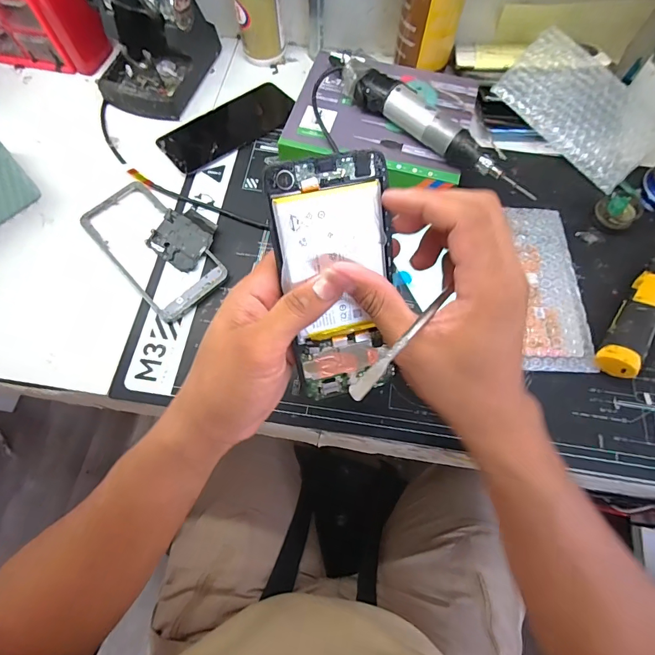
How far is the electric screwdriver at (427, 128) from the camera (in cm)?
38.7
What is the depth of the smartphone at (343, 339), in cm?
24.8
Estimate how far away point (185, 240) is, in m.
0.39
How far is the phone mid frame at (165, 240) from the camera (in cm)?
39.1
